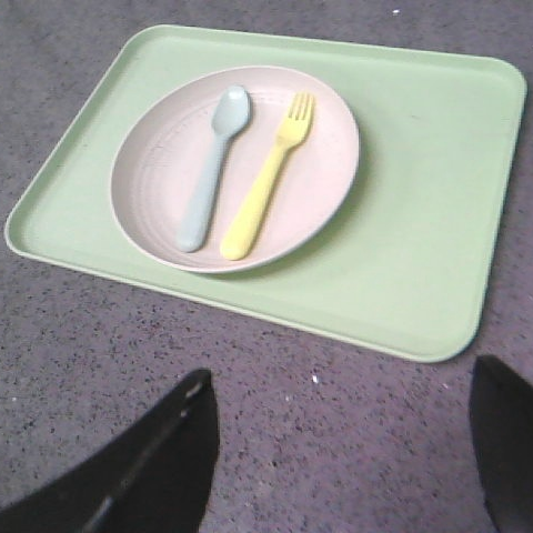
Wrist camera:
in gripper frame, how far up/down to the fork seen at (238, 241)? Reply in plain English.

The gripper's vertical error to the fork seen at (238, 241), expressed in its own frame, is 63 mm down.

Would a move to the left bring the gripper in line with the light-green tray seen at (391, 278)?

Nope

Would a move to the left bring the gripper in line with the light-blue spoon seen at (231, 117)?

Yep

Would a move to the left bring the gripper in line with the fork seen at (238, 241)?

Yep

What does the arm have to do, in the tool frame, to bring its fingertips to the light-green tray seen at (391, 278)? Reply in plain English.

Measured from the fingertips in gripper coordinates, the light-green tray seen at (391, 278) lies 33 mm right, 79 mm down and 253 mm forward.

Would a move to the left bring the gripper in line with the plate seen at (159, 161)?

Yep

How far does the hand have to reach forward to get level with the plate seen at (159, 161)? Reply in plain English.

Only counting the approach direction, the plate seen at (159, 161) is forward of the fingertip plane by 372 mm.

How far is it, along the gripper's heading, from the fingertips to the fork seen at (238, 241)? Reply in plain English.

The approach depth from the fingertips to the fork seen at (238, 241) is about 285 mm.

